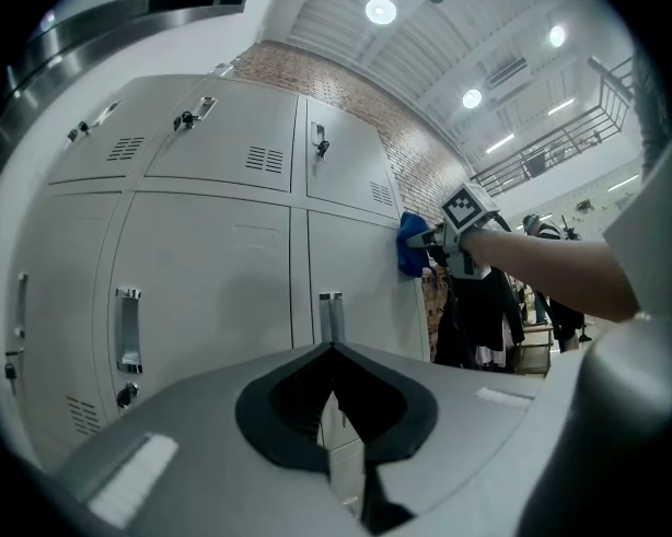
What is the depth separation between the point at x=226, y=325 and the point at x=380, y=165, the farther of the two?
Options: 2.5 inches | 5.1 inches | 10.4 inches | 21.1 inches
10.4 inches

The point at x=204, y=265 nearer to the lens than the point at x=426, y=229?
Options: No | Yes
Yes

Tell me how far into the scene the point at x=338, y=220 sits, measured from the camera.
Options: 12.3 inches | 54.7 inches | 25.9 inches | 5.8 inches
12.3 inches

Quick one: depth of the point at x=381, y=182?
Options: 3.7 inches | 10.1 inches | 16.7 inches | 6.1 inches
16.7 inches

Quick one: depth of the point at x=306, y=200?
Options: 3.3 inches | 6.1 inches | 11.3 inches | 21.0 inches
11.3 inches

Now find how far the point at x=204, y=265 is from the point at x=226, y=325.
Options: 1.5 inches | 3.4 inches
3.4 inches

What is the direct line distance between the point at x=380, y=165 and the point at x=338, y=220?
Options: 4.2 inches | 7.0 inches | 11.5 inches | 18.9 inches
11.5 inches

